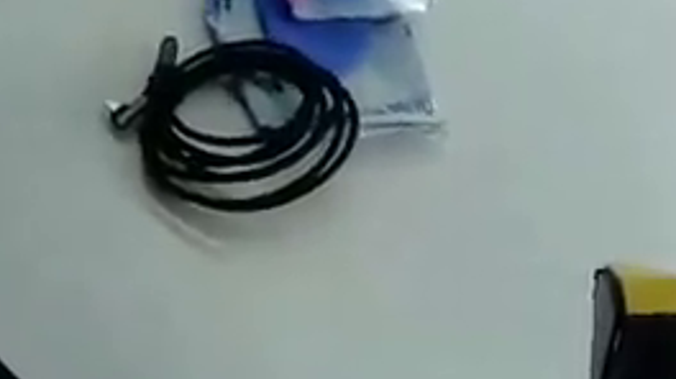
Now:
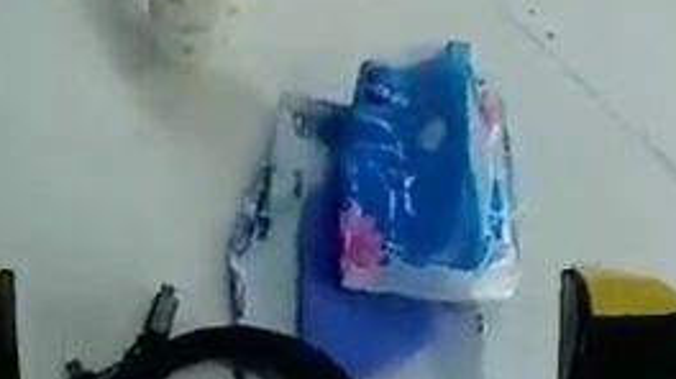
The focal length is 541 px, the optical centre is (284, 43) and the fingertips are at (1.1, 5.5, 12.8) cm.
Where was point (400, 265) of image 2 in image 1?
out of view
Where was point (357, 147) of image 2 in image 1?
out of view
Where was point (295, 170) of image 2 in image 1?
out of view
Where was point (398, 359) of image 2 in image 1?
[352, 61]
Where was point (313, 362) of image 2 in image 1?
[288, 57]
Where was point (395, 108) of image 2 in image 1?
out of view
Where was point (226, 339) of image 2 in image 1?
[220, 59]
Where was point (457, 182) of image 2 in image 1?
out of view
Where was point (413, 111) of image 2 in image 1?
out of view
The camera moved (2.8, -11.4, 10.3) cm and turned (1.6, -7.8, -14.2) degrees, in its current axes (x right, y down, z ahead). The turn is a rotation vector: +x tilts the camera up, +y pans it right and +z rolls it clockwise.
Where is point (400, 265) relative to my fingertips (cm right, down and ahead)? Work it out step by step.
In image 1: out of view, so can't triangulate
Depth ≈ 22.8 cm
Right of the camera ≈ 5.3 cm
Down from the camera ≈ 10.1 cm
From the fingertips = (right, down, depth) − fingertips = (5.3, 10.1, 22.8) − (1.1, 5.5, 12.8) = (4.2, 4.6, 10.0) cm
Between the fingers? no
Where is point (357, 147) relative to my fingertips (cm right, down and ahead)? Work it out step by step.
In image 1: out of view, so can't triangulate
Depth ≈ 27.6 cm
Right of the camera = (x − centre x) × depth ÷ focal length = (357 − 284) × 27.6 ÷ 541 = 3.7 cm
Down from the camera = (y − centre y) × depth ÷ focal length = (147 − 43) × 27.6 ÷ 541 = 5.3 cm
From the fingertips = (right, down, depth) − fingertips = (3.7, 5.3, 27.6) − (1.1, 5.5, 12.8) = (2.6, -0.2, 14.8) cm
Between the fingers? no
